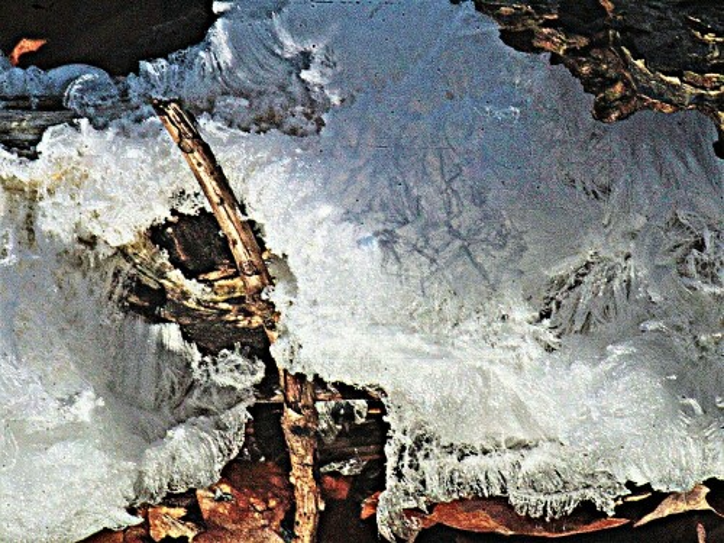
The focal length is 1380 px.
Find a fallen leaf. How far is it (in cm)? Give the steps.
Pixel: (679, 504)
Edges: (634, 524), (708, 493)
Span in pixels = sqrt((708 - 634)^2 + (524 - 493)^2) = 80 px
Real span: about 2.1 cm
Depth = focal length * real span / span in pixels = 1380 * 2.1 / 80 = 36.2 cm
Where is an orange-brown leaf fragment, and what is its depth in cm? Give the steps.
Pixel: (510, 520)
Edges: (424, 516), (626, 523)
Span in pixels = sqrt((626 - 424)^2 + (523 - 516)^2) = 202 px
Real span: about 5.1 cm
Depth = focal length * real span / span in pixels = 1380 * 5.1 / 202 = 34.8 cm
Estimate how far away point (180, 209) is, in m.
0.318
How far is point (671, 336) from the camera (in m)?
0.315
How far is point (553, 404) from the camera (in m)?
0.312
